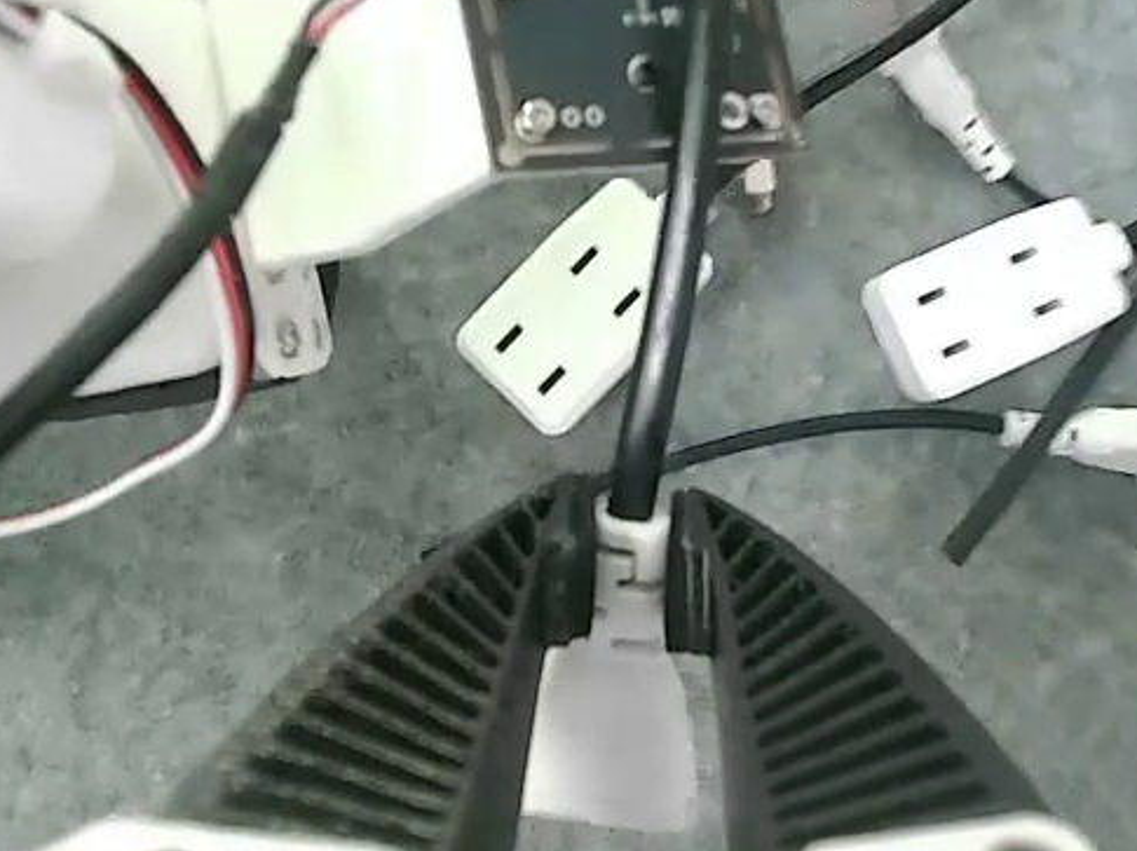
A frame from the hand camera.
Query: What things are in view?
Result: gripper fingers, outlet blocks, white connectors, cables, a dark panel, white casings
Query: In the actual world, the loose white two-prong plug at (1131,439) is how far from the small white outlet block at (580,308)? Round it. Say it as you would aloud.
Result: five inches
Query: how wide the longer white outlet block at (1004,303) is? Round it. Say it as you would aloud.
Result: one inch
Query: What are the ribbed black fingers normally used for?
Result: gripping objects
Query: The longer white outlet block at (1004,303), length end to end? Round it. Say it as you would aloud.
Result: two inches
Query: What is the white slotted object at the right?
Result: an outlet block
